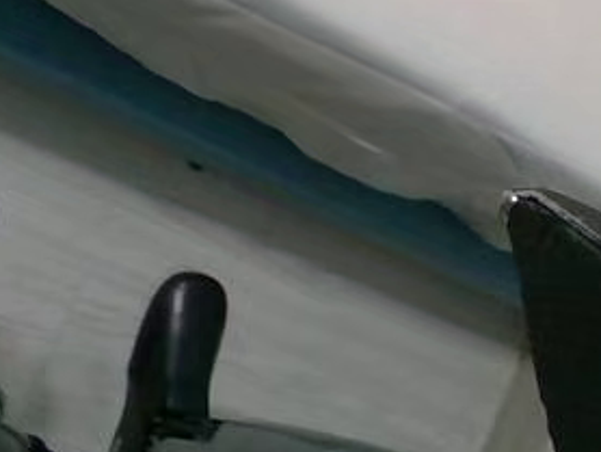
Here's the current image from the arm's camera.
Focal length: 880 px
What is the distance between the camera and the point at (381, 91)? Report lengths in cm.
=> The camera is 35.7 centimetres from the point at (381, 91).
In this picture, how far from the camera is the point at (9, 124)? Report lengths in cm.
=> Close to 62.8 centimetres.
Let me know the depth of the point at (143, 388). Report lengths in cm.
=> Its depth is about 71.6 centimetres.
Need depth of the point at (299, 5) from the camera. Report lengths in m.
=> Around 0.324 metres.
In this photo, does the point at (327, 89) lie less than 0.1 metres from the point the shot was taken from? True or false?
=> False
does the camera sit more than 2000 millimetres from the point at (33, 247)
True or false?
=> False
